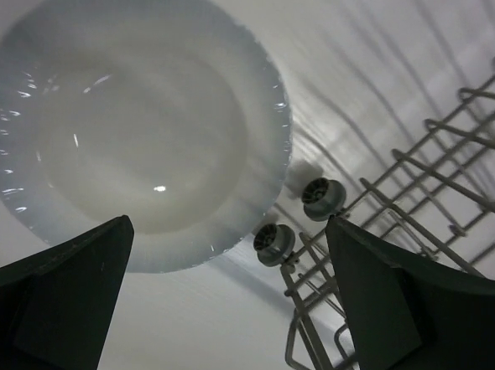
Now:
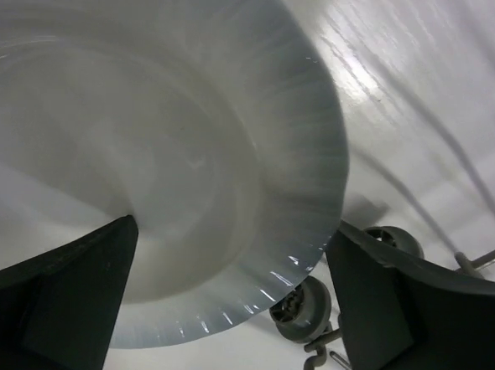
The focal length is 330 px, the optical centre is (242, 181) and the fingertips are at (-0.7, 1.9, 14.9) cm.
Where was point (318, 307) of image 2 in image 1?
[286, 238]
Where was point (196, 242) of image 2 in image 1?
[206, 188]
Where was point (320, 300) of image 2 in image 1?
[287, 233]
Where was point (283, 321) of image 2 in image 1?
[261, 249]
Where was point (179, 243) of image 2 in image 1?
[192, 192]
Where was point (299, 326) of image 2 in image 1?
[272, 252]
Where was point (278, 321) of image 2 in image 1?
[258, 250]
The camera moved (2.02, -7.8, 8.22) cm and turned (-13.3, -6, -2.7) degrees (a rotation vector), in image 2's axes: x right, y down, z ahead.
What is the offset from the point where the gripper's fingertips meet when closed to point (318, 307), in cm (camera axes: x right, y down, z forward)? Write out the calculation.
Same point in image 1: (286, 238)
Lens distortion: small
Without the rotation = (286, 238) rotated by (13.3, 6, 2.7) degrees = (320, 164)
Parallax in y = 164 − 307 = -143 px
Pixels from centre = 164 − 181 = -17 px
Depth = (focal length × move down − pixels from centre × move ahead) ÷ parallax = (330 × (-7.8) − (-17) × 8.22) ÷ (-143) = (-2574 − (-139.74)) ÷ (-143) = -2434.26 ÷ (-143) = 17.0 cm
Right of the camera = (x − centre x) × depth ÷ focal length = (318 − 242) × 17.0 ÷ 330 = 3.9 cm
Down from the camera = (y − centre y) × depth ÷ focal length = (307 − 181) × 17.0 ÷ 330 = 6.5 cm
Offset = (right, down, depth) − fingertips = (3.9, 6.5, 17.0) − (-0.7, 1.9, 14.9) = (4.6, 4.6, 2.1) cm
Between the fingers? no
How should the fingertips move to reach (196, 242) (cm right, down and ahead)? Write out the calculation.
Same point in image 1: (206, 188)
Lens distortion: small
Without the rotation = (206, 188) rotated by (13.3, 6, 2.7) degrees = (242, 110)
Parallax in y = 110 − 242 = -132 px
Pixels from centre = 110 − 181 = -71 px
Depth = (focal length × move down − pixels from centre × move ahead) ÷ parallax = (330 × (-7.8) − (-71) × 8.22) ÷ (-132) = (-2574 − (-583.62)) ÷ (-132) = -1990.38 ÷ (-132) = 15.1 cm
Right of the camera = (x − centre x) × depth ÷ focal length = (196 − 242) × 15.1 ÷ 330 = -2.1 cm
Down from the camera = (y − centre y) × depth ÷ focal length = (242 − 181) × 15.1 ÷ 330 = 2.8 cm
Offset = (right, down, depth) − fingertips = (-2.1, 2.8, 15.1) − (-0.7, 1.9, 14.9) = (-1.4, 0.9, 0.2) cm
Between the fingers? yes
